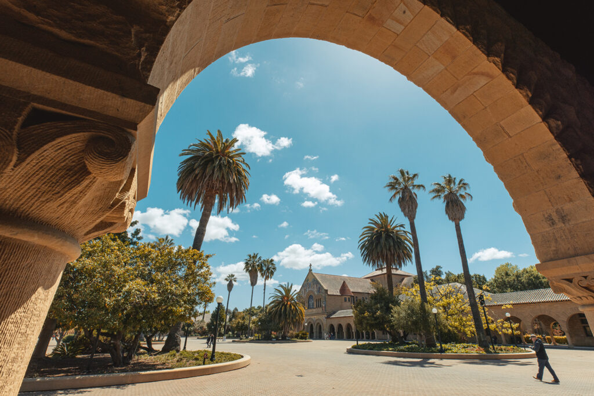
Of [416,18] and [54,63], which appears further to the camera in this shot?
[416,18]

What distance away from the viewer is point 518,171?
3.00m

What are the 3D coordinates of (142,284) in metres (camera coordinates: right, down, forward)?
(-5.93, 3.34, 10.89)

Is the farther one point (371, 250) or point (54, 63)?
point (371, 250)

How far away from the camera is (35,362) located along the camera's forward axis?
11070mm

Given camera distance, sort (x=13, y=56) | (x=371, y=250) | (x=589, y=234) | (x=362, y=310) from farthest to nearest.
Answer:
(x=371, y=250) > (x=362, y=310) > (x=589, y=234) > (x=13, y=56)

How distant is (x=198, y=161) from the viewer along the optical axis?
20625 millimetres

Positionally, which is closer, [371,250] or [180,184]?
[180,184]

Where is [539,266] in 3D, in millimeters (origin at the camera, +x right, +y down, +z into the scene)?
(2553, 722, 2994)

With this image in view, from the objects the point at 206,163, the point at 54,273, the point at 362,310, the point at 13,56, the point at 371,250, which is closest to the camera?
the point at 13,56

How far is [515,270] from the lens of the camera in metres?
56.1

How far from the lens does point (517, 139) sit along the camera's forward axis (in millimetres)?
2959

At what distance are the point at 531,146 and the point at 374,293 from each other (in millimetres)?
27848

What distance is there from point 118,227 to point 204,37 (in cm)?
133

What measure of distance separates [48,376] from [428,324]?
21.8 m

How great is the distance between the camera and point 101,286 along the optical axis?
10016 millimetres

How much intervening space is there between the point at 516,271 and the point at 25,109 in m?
71.5

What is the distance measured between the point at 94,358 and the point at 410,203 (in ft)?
87.9

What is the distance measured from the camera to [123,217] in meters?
1.57

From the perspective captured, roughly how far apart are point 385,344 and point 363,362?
11623mm

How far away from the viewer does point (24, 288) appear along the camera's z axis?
1.08 metres

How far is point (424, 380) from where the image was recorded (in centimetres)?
1067

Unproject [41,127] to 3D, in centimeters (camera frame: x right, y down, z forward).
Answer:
(-93, -26, 104)
